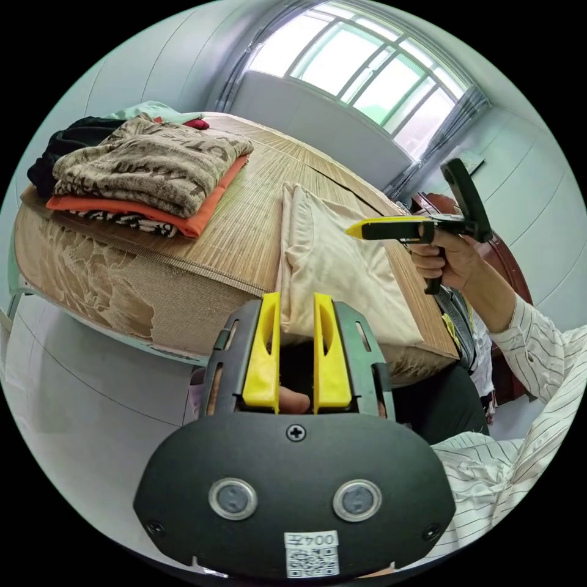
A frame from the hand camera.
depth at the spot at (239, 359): 2.9 in
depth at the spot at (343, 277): 11.4 in
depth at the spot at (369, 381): 2.6 in
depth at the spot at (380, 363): 2.9 in
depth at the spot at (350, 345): 3.3 in
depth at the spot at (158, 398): 19.4 in
